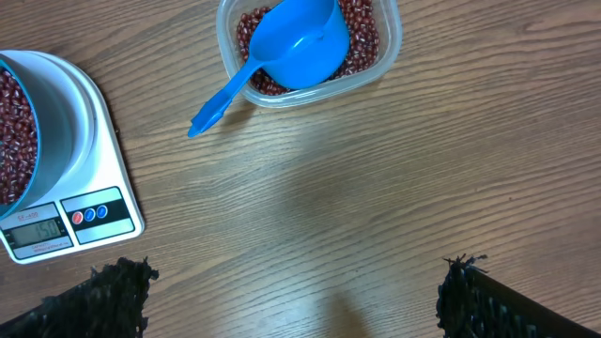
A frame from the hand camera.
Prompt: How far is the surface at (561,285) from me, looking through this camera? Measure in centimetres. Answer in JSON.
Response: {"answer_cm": 36.7}

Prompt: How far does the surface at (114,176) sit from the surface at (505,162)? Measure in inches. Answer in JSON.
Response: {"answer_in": 17.5}

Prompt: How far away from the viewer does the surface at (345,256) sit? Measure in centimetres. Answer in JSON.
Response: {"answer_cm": 36.1}

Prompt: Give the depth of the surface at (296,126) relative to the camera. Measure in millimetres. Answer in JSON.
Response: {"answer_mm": 347}

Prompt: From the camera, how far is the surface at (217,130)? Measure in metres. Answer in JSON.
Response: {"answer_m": 0.347}

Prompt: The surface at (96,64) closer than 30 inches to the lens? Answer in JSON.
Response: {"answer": true}

